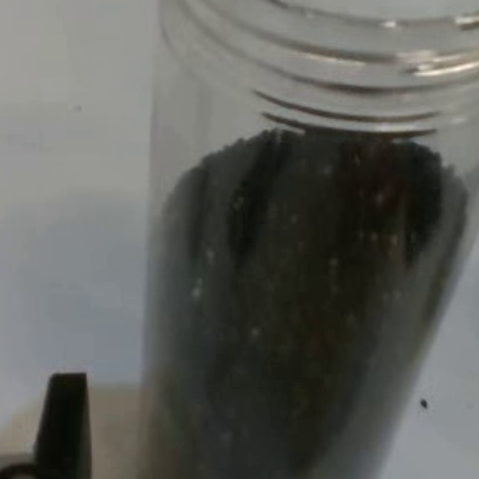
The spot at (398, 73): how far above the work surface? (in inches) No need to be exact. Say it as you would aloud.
Seven inches
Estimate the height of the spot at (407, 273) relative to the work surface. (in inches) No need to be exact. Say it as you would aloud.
Five inches
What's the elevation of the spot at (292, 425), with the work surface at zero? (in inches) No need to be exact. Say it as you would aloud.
Three inches
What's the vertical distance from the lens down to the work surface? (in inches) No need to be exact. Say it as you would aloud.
Ten inches
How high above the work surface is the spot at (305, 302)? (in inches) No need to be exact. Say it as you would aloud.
Five inches
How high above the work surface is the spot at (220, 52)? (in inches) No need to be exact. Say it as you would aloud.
Six inches
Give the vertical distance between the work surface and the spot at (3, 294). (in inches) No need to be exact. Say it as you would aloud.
Zero inches
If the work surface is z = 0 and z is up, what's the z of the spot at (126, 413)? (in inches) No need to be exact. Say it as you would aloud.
Zero inches
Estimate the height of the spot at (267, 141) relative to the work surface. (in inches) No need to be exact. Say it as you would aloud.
Six inches
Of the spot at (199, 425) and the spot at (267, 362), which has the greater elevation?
The spot at (267, 362)
